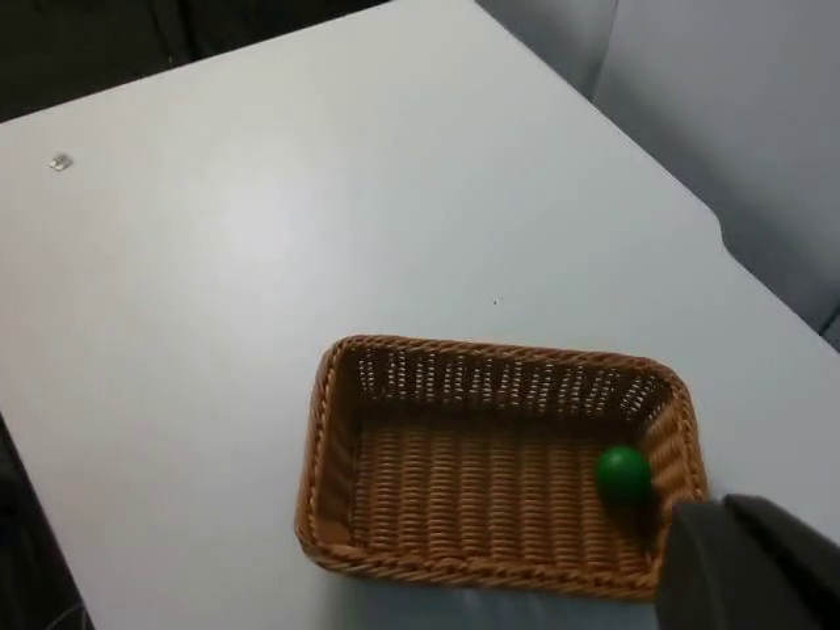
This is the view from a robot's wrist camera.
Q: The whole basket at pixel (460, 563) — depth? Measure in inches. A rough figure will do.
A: 22 in
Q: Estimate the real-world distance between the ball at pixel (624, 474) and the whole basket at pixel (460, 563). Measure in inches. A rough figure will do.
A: 6 in
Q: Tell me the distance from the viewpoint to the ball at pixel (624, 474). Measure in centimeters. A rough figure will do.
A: 62 cm
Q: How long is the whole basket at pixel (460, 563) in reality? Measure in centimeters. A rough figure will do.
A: 29 cm
